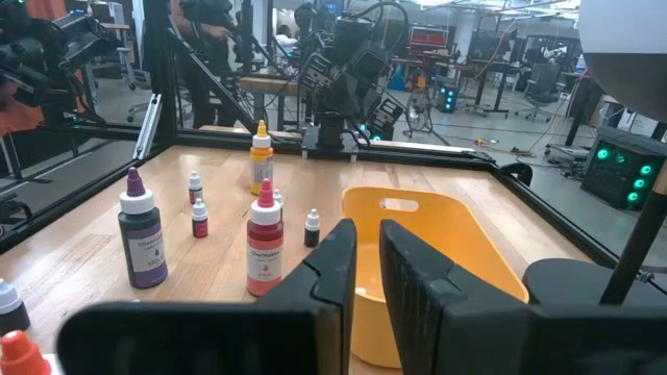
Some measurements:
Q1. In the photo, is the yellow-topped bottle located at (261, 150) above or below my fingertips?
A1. Above

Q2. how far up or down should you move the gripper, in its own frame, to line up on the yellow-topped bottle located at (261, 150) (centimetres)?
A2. 7.7 centimetres down

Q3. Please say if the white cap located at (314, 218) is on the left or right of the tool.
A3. Left

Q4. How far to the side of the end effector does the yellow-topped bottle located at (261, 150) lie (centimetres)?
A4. 12.1 centimetres left

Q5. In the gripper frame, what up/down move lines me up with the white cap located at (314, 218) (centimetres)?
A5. 12.7 centimetres down

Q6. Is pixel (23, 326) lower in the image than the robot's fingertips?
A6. Yes

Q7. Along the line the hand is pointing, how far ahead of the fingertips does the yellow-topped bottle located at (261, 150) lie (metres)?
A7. 0.410 metres

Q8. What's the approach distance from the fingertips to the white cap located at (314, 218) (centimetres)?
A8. 27.7 centimetres

